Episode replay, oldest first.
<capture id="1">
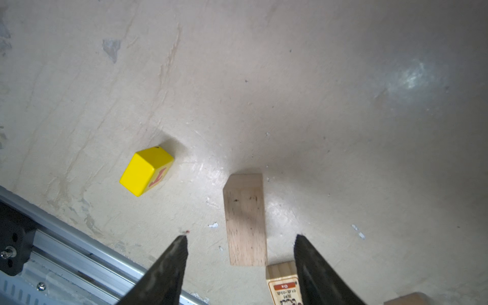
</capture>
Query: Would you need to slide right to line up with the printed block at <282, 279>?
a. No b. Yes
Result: b
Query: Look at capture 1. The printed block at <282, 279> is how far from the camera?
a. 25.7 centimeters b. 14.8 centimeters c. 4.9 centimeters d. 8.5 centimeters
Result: b
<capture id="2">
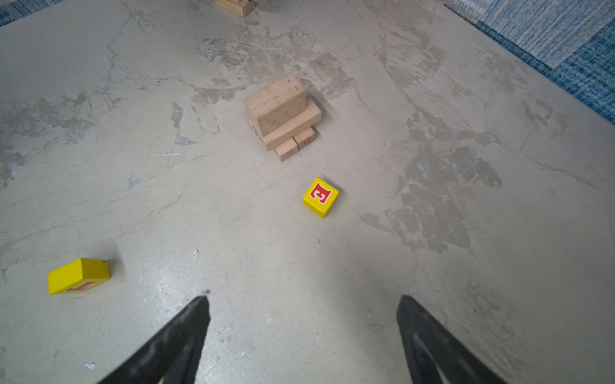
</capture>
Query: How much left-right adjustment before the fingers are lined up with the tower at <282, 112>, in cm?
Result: 2.0 centimeters left
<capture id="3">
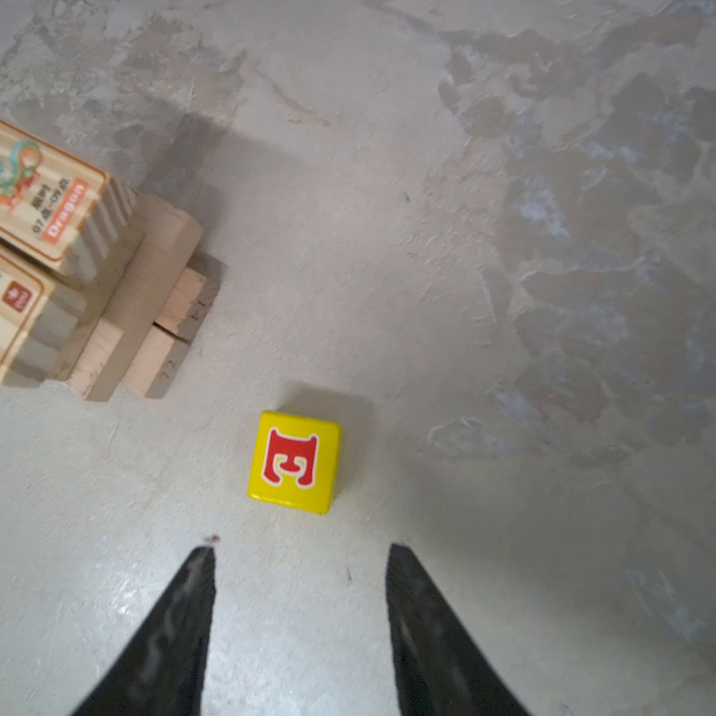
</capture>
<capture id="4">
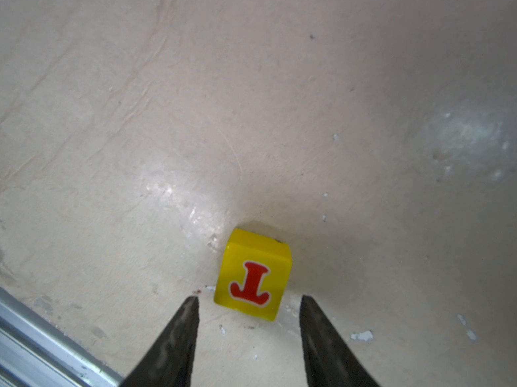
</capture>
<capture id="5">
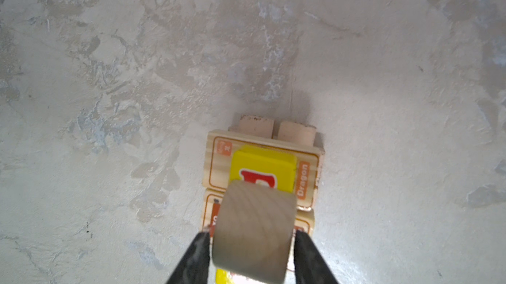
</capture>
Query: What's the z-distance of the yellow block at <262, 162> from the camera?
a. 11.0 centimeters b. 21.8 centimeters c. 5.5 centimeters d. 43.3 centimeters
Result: a
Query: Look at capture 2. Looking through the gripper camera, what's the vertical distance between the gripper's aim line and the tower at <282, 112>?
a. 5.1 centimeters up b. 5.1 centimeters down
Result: a
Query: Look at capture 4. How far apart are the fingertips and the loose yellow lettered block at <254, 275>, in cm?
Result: 1.4 centimeters
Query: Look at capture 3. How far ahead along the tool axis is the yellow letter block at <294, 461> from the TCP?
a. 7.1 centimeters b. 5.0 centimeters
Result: b
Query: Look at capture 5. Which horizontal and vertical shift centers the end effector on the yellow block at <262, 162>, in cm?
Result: 0.6 centimeters right, 1.8 centimeters up
